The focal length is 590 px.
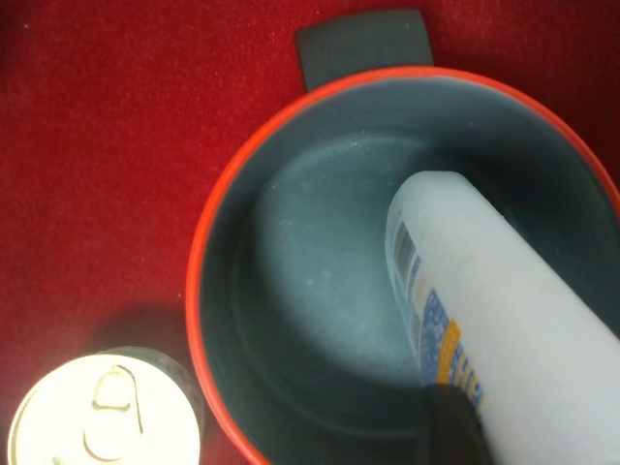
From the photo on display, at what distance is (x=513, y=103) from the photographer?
179 mm

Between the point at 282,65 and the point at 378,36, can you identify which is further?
the point at 282,65

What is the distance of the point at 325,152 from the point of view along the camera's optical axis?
0.232 m

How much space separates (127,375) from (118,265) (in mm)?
51

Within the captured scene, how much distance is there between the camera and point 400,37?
20.7cm

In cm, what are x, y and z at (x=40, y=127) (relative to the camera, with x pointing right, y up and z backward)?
(-10.8, 4.3, -23.3)

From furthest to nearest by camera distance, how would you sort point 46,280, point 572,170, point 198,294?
point 46,280
point 572,170
point 198,294

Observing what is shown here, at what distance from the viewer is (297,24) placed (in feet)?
0.781

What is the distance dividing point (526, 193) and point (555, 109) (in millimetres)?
54

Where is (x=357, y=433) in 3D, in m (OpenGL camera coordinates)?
(0.017, -0.078, -0.235)

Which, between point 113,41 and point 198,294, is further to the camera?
point 113,41

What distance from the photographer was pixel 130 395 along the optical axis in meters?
0.200

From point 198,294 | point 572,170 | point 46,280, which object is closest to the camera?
point 198,294

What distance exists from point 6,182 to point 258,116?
10.1 centimetres

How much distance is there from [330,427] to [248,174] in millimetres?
111

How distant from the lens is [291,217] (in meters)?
0.233

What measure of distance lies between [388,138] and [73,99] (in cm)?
12.5

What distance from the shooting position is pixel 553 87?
0.825 ft

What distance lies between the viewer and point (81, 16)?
23.3 centimetres

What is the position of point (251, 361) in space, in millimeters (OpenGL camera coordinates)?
(-25, -48, -228)

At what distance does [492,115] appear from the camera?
7.55 inches

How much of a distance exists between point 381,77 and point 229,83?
8.4 cm

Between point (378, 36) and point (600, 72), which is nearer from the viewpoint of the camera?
point (378, 36)
